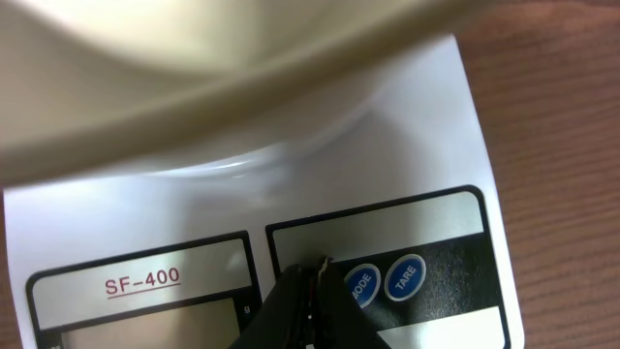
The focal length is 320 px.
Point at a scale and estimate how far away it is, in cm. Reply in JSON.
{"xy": [151, 253], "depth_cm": 9.5}
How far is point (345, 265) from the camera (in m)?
0.10
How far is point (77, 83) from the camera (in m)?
0.11
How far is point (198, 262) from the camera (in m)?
0.10
